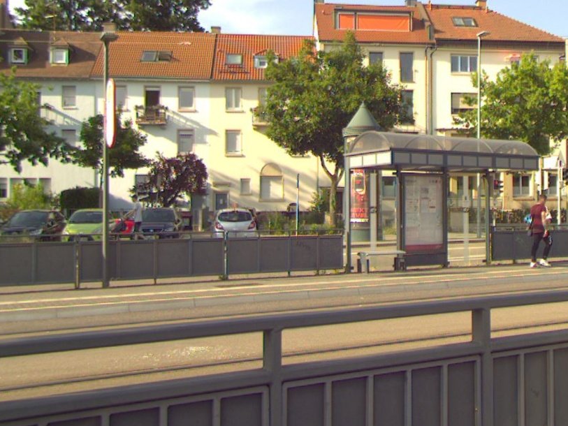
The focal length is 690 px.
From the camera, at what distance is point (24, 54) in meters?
49.4

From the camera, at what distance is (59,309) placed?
10.1 meters

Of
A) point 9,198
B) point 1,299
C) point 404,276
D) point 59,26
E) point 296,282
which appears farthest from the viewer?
point 59,26

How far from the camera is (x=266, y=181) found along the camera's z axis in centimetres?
4886

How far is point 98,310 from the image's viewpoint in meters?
10.3

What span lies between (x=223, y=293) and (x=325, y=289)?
185cm

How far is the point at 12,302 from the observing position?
10146 millimetres

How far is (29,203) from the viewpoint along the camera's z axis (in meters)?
45.1

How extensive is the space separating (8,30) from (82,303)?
47.7 m

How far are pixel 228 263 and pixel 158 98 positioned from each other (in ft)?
118

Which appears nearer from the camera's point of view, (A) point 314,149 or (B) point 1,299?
(B) point 1,299

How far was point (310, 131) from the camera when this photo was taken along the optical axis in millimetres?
39104

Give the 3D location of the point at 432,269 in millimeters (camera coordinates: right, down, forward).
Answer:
(3075, 1127, 13962)

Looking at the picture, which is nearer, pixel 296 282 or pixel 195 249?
pixel 296 282

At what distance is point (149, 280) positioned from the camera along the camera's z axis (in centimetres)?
1308

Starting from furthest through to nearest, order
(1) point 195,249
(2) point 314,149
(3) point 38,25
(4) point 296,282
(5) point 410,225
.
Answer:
(3) point 38,25
(2) point 314,149
(5) point 410,225
(1) point 195,249
(4) point 296,282

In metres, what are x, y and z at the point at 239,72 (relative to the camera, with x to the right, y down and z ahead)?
(-3.05, -9.49, 48.34)

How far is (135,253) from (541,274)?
828 centimetres

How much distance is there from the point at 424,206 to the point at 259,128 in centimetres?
3313

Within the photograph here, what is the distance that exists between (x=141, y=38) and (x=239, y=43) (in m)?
7.16

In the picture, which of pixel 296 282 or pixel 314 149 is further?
pixel 314 149

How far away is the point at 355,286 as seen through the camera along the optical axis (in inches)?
482

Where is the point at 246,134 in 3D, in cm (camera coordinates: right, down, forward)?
(-257, -534, 4863)
